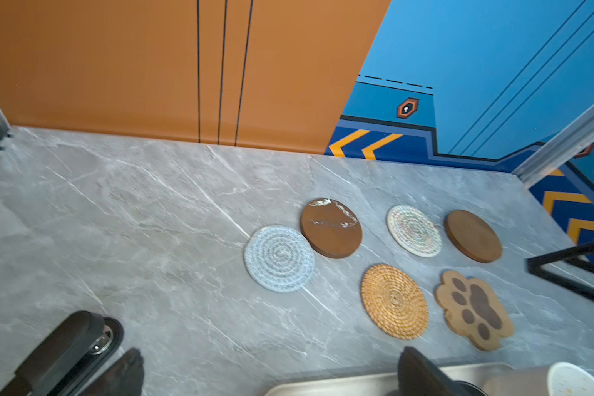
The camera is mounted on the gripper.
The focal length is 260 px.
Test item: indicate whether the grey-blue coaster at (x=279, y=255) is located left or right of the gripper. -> right
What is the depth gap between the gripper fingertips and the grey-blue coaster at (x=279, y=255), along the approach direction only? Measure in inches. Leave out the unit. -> 10.3
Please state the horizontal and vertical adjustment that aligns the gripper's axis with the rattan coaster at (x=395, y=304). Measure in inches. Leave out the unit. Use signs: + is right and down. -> (7.4, 7.7)
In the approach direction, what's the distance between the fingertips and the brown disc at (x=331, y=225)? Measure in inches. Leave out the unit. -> 12.8
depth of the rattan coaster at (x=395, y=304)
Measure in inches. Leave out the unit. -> 15.2
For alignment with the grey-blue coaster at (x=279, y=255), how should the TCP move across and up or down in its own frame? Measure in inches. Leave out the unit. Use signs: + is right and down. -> (0.6, 5.4)
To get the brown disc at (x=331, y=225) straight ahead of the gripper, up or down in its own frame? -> down
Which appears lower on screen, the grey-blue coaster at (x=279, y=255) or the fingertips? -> the fingertips
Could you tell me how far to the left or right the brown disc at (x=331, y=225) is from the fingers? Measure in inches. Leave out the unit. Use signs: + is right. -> 4.2
